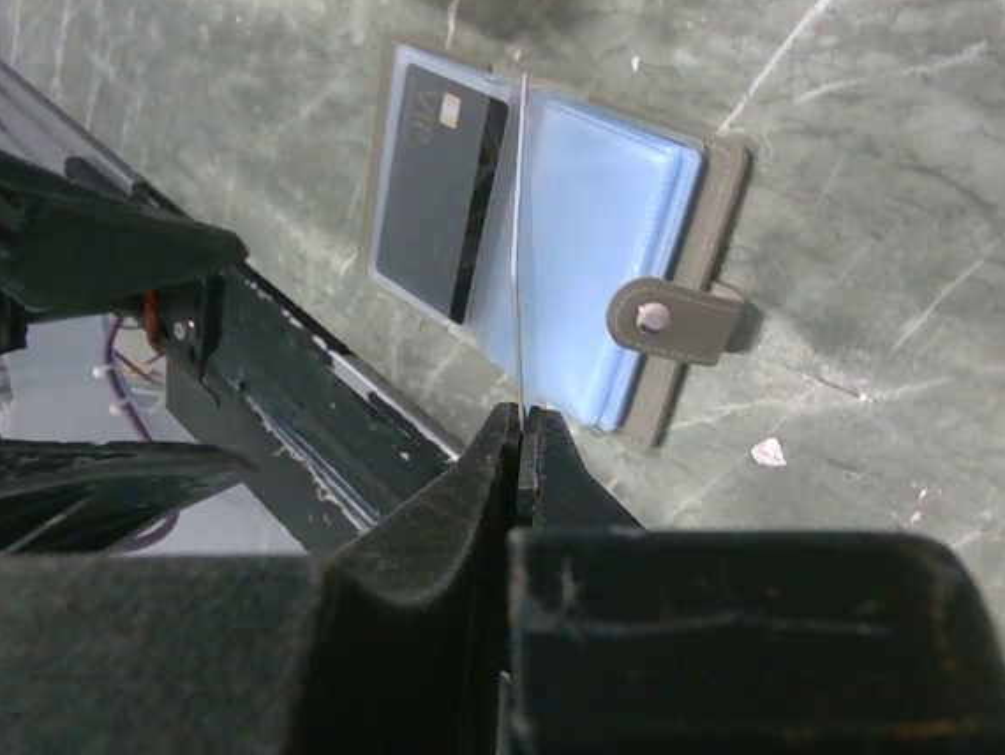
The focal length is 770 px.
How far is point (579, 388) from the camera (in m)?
0.261
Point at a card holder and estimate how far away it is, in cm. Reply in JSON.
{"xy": [632, 180], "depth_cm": 23.2}
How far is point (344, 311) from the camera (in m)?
0.356
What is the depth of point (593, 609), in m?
0.032
